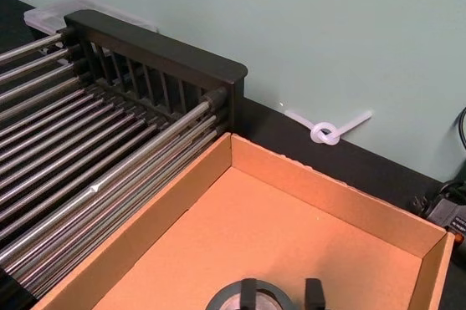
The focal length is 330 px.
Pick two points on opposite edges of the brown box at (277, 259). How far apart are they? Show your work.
Physical size: about 23.6 cm
Endpoints: (84, 260), (448, 259)
Apparent size = sqrt((448 - 84)^2 + (260 - 259)^2) = 364 px
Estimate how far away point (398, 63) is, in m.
0.275
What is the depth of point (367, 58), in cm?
28.9
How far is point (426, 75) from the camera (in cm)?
26.8
